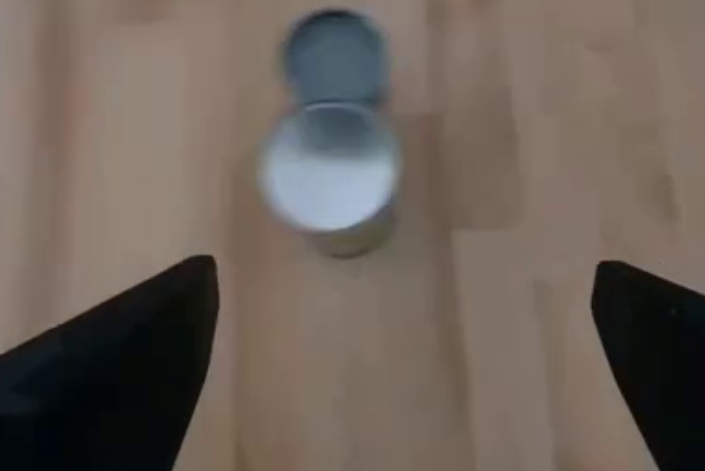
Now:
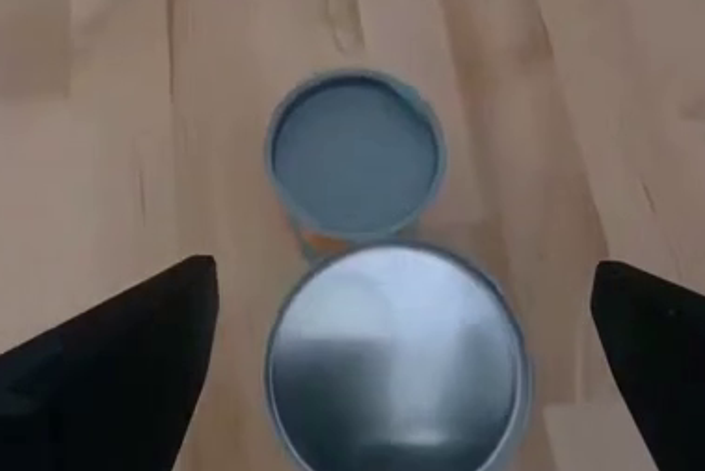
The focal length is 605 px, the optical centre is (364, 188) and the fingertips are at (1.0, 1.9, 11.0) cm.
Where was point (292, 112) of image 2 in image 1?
[300, 34]
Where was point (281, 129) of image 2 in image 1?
[293, 44]
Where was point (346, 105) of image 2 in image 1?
[333, 29]
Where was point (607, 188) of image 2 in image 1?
[522, 99]
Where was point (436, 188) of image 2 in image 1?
[379, 76]
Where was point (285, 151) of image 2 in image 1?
[294, 59]
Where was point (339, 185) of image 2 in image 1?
[323, 78]
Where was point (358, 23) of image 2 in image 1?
out of view
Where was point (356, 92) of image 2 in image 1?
[338, 21]
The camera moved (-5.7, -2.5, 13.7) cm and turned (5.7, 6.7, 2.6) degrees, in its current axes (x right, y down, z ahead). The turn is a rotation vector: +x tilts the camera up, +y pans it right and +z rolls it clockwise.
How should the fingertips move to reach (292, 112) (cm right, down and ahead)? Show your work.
In image 1: (300, 34)
Lens distortion: small
Corrected for the turn = (300, 34) rotated by (-5.7, -6.7, -2.6) degrees = (224, 99)
Shift in x = 224 − 292 = -68 px
Pixels from centre = 224 − 364 = -140 px
Depth = (focal length × move right − pixels from centre × move ahead) ÷ shift = (605 × (-5.7) − (-140) × 13.7) ÷ (-68) = (-3448.5 − (-1918)) ÷ (-68) = -1530.5 ÷ (-68) = 22.5 cm
Right of the camera = (x − centre x) × depth ÷ focal length = (292 − 364) × 22.5 ÷ 605 = -2.7 cm
Down from the camera = (y − centre y) × depth ÷ focal length = (112 − 188) × 22.5 ÷ 605 = -2.8 cm
Offset = (right, down, depth) − fingertips = (-2.7, -2.8, 22.5) − (1.0, 1.9, 11.0) = (-3.7, -4.7, 11.5) cm
Would closing now pinch that exact spot? no
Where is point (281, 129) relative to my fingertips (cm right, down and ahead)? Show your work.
In image 1: (293, 44)
Lens distortion: small
Corrected for the turn = (293, 44) rotated by (-5.7, -6.7, -2.6) degrees = (217, 109)
Shift in x = 217 − 281 = -64 px
Pixels from centre = 217 − 364 = -147 px
Depth = (focal length × move right − pixels from centre × move ahead) ÷ shift = (605 × (-5.7) − (-147) × 13.7) ÷ (-64) = (-3448.5 − (-2013.9)) ÷ (-64) = -1434.6 ÷ (-64) = 22.4 cm
Right of the camera = (x − centre x) × depth ÷ focal length = (281 − 364) × 22.4 ÷ 605 = -3.1 cm
Down from the camera = (y − centre y) × depth ÷ focal length = (129 − 188) × 22.4 ÷ 605 = -2.2 cm
Offset = (right, down, depth) − fingertips = (-3.1, -2.2, 22.4) − (1.0, 1.9, 11.0) = (-4.1, -4.1, 11.4) cm
Would closing now pinch that exact spot? no
